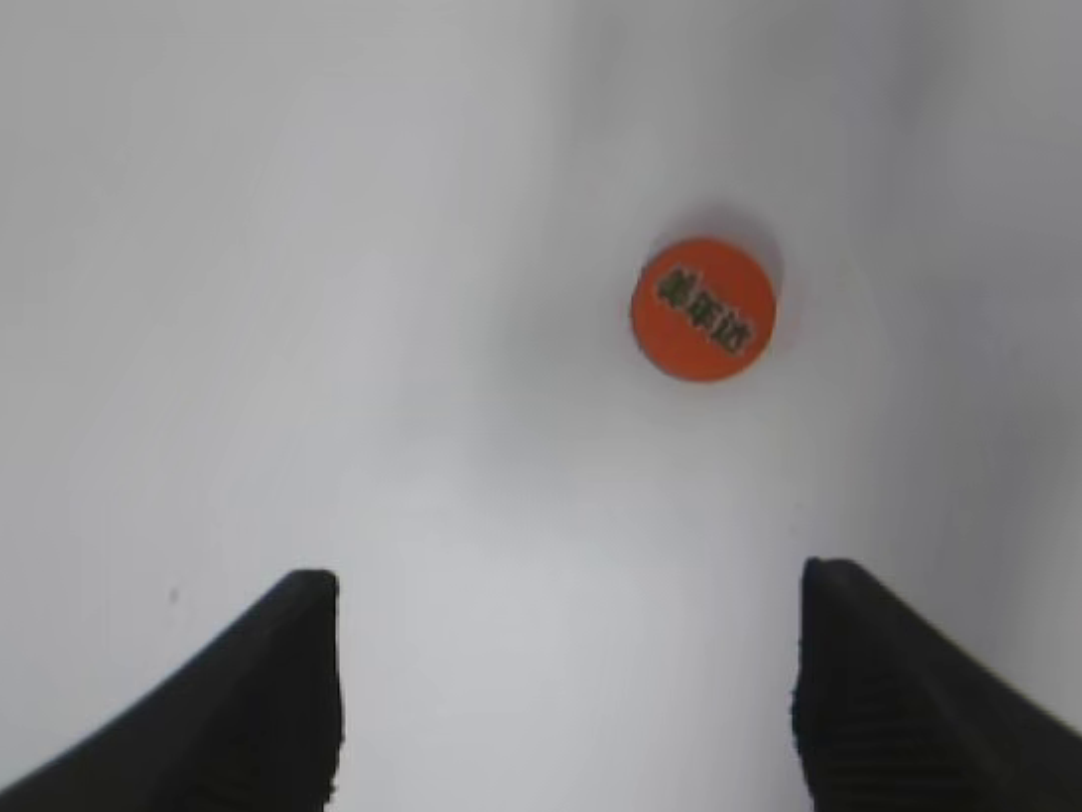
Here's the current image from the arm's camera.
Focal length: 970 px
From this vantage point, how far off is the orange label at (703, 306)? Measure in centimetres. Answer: 17.8
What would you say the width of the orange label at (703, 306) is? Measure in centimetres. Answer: 2.6
